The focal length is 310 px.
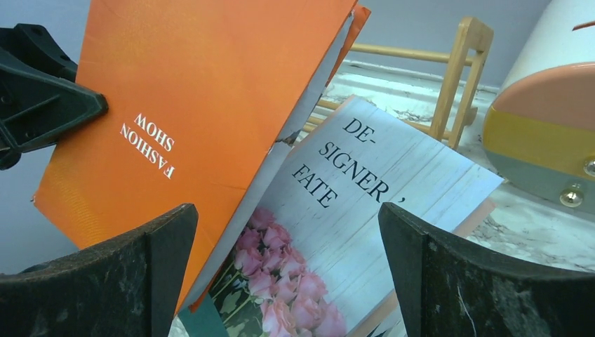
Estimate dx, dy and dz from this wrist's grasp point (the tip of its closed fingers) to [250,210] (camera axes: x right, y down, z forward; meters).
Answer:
(-0.026, 0.008, 0.049)

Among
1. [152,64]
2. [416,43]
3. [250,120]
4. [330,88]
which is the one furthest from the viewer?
[330,88]

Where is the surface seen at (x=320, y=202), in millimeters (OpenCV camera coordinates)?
(17, 26, 248)

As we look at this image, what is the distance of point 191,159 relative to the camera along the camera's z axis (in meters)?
0.196

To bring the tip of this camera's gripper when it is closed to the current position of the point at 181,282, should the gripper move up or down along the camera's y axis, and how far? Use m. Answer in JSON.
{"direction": "down", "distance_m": 0.029}

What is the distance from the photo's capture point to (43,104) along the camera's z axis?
0.743 ft

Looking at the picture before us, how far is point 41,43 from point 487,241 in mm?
565

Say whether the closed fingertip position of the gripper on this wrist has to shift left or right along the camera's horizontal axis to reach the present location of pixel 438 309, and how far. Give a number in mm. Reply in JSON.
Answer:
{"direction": "right", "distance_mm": 48}

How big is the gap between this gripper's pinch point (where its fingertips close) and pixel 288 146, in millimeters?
45

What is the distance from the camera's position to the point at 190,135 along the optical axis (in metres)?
0.194

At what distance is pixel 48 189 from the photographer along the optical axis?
0.257m

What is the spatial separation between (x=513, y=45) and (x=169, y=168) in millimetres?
547

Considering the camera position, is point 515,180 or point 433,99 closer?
point 515,180

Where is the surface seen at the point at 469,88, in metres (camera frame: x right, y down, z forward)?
(0.255, -0.124, 0.453)

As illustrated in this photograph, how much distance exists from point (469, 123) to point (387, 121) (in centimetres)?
33.0

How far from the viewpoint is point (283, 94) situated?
0.543 feet

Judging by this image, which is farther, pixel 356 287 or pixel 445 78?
pixel 445 78

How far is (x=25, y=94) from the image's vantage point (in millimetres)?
225

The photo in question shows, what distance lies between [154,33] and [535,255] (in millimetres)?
507

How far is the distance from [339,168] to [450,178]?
8.6cm

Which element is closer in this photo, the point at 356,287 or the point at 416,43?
the point at 356,287

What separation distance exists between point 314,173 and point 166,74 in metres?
0.138

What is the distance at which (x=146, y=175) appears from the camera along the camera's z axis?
21.3 centimetres

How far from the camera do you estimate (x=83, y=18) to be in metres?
0.606

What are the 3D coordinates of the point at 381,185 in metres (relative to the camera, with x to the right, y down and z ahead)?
(0.063, 0.012, 0.237)

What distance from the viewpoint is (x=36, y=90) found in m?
0.223

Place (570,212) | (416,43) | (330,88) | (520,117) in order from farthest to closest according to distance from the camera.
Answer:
(330,88), (416,43), (570,212), (520,117)
